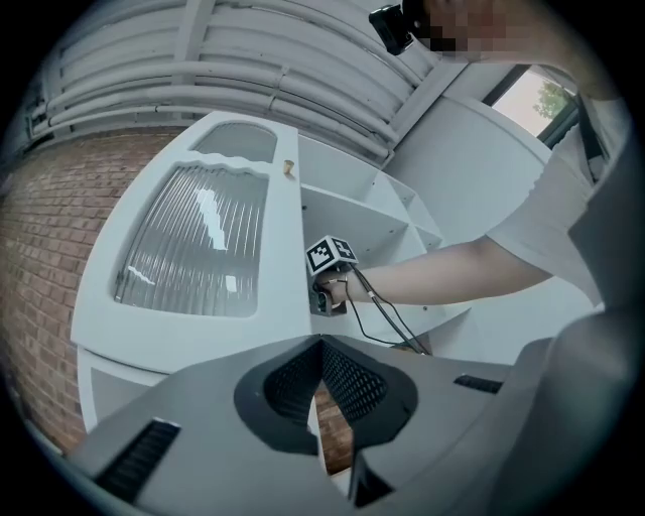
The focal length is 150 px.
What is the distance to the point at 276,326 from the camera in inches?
5.93

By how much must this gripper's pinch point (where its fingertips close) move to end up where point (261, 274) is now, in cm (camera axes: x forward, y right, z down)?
(6.1, -7.9, -3.4)

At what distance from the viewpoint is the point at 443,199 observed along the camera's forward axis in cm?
85.8

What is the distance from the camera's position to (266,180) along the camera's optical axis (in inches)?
10.09

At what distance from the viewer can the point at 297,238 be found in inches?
8.46

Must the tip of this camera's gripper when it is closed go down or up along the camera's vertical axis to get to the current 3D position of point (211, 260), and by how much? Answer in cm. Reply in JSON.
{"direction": "up", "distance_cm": 5.0}

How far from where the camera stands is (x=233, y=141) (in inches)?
10.99

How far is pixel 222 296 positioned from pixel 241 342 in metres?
0.053

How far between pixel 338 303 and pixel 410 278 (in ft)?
0.500

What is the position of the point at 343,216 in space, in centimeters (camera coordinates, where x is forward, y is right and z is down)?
(40.6, 5.7, -11.4)

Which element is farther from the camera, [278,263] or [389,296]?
[389,296]

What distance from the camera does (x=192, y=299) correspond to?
131mm

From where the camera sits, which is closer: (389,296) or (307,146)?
(389,296)

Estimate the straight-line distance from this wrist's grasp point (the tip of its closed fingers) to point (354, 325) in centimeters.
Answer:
42.4

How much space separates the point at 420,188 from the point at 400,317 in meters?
1.076

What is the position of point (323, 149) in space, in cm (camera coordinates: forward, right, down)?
(51.1, 0.3, -41.4)

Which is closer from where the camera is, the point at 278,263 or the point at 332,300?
the point at 278,263

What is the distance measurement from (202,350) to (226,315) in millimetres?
42

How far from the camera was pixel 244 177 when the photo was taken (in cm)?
24.0

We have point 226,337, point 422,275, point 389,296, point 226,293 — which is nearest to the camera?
point 226,337

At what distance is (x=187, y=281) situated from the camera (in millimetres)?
136

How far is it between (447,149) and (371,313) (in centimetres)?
128.9

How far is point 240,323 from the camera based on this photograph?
0.137 meters

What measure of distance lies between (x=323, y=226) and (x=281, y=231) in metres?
0.236

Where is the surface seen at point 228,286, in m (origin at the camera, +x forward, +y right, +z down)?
(0.153, -0.105, 0.033)

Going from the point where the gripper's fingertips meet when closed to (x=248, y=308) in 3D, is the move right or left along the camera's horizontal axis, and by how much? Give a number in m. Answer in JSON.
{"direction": "left", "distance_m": 0.087}

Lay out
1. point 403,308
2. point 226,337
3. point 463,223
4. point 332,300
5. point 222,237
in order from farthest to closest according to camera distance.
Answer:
point 463,223, point 403,308, point 332,300, point 222,237, point 226,337
